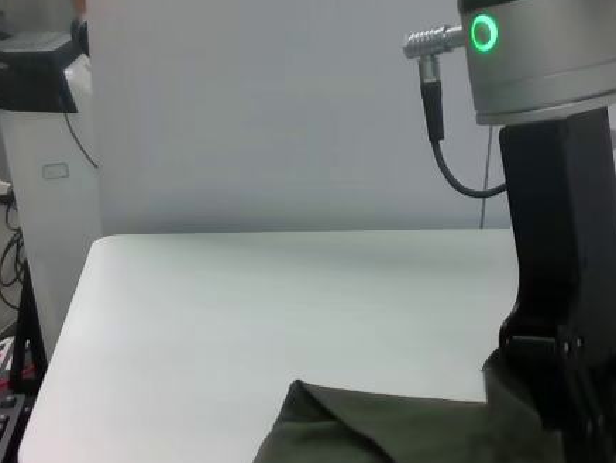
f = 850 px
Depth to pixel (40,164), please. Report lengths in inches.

64.1

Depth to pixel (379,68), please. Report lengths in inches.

31.8

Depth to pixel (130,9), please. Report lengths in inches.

30.2

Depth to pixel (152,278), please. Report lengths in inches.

28.0

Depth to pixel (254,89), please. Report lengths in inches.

31.5

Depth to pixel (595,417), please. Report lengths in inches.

16.3

